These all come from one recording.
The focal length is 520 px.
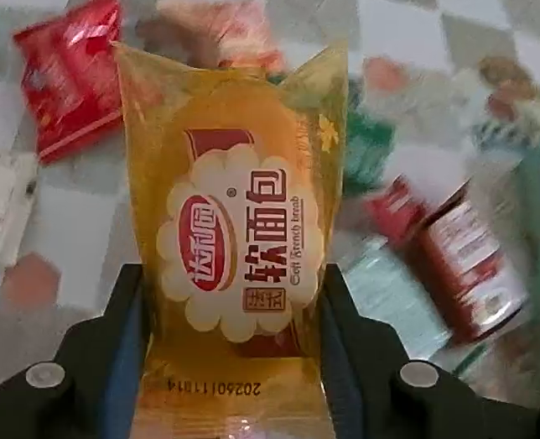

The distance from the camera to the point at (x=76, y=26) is twenty-five centimetres.
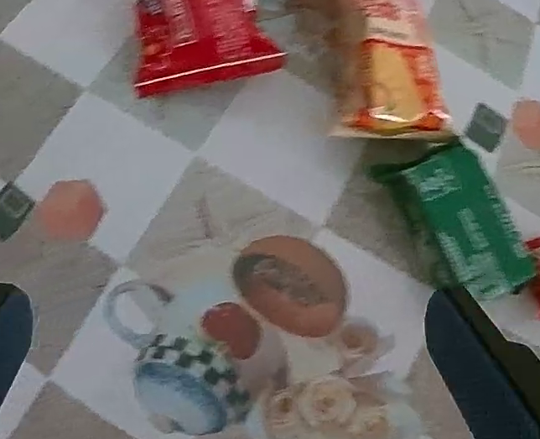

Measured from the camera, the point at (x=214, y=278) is twenty-two centimetres away.
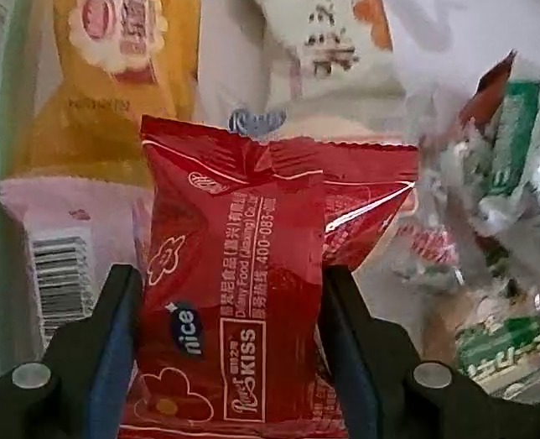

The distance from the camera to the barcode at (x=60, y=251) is fifteen centimetres.
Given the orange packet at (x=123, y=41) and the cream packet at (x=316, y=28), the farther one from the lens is the cream packet.
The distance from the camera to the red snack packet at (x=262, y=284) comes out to ten centimetres.
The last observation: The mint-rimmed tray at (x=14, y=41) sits seventeen centimetres from the camera.
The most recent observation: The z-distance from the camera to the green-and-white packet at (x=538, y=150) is sixteen centimetres.
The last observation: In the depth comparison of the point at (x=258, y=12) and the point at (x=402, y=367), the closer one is the point at (x=402, y=367).
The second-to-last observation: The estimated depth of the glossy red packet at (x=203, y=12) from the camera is twenty-two centimetres.
